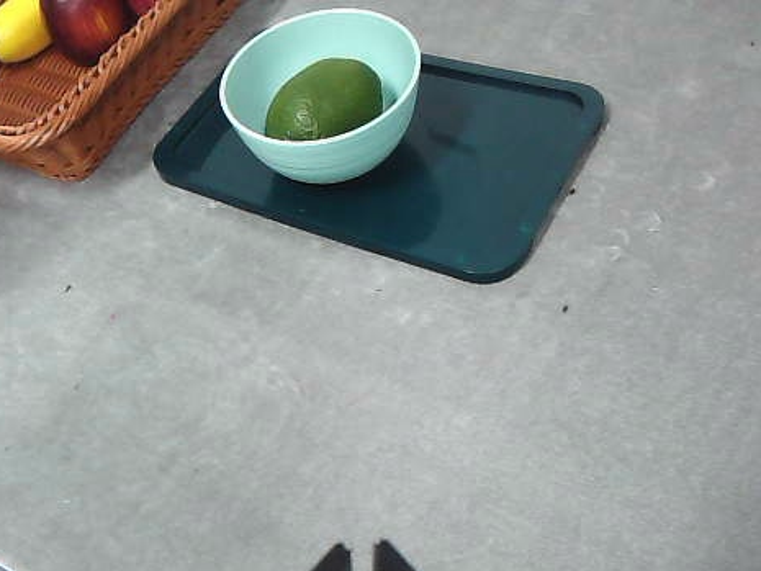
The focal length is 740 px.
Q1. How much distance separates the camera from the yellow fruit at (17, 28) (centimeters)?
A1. 55.0 centimeters

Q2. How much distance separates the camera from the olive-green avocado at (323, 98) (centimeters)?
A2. 43.2 centimeters

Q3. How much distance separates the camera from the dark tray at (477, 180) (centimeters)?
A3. 45.1 centimeters

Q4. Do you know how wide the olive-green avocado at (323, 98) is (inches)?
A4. 2.5 inches

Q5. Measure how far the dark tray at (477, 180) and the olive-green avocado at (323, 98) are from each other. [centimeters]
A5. 10.4 centimeters

